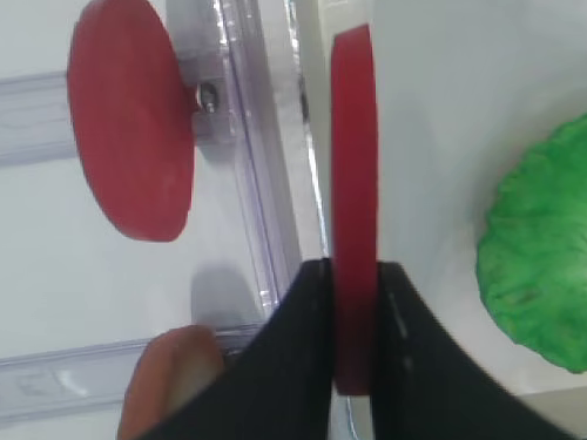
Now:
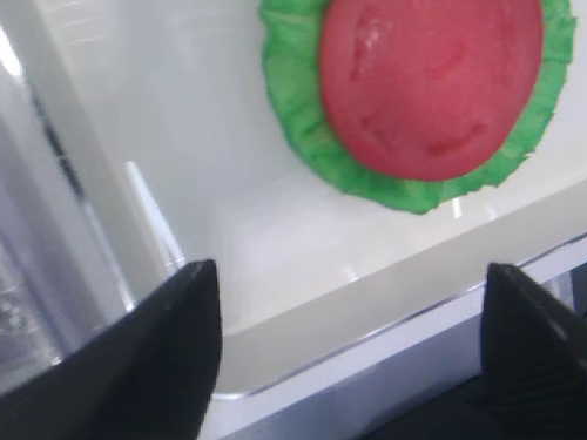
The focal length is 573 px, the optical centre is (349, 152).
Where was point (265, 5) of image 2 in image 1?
[489, 211]
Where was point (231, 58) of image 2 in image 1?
[454, 223]
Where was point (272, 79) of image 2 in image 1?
[481, 257]
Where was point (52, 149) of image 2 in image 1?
hidden
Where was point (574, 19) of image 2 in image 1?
out of view
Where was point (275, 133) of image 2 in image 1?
[473, 278]
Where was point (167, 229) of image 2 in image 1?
hidden
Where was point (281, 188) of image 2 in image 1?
[467, 316]
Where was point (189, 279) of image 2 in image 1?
on the gripper
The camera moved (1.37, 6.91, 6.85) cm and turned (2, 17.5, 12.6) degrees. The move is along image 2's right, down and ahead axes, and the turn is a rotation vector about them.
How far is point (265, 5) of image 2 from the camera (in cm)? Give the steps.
Same point in image 1: (489, 211)
Lens distortion: small
Without the rotation = (489, 211) rotated by (-2, -17.5, -12.6) degrees = (324, 217)
Shift in y = 217 - 5 = 212 px
Pixels from centre = 217 - 152 = 65 px
Depth = (focal length · move down - pixels from centre · move ahead) / shift = (573 · 6.91 - 65 · 6.85) / 212 = (3959.43 - 445.25) / 212 = 3514.18 / 212 = 16.6 cm
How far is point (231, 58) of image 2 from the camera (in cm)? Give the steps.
Same point in image 1: (454, 223)
Lens distortion: small
Without the rotation = (454, 223) rotated by (-2, -17.5, -12.6) degrees = (294, 237)
Shift in y = 237 - 58 = 179 px
Pixels from centre = 237 - 152 = 85 px
Depth = (focal length · move down - pixels from centre · move ahead) / shift = (573 · 6.91 - 85 · 6.85) / 179 = (3959.43 - 582.25) / 179 = 3377.18 / 179 = 18.9 cm
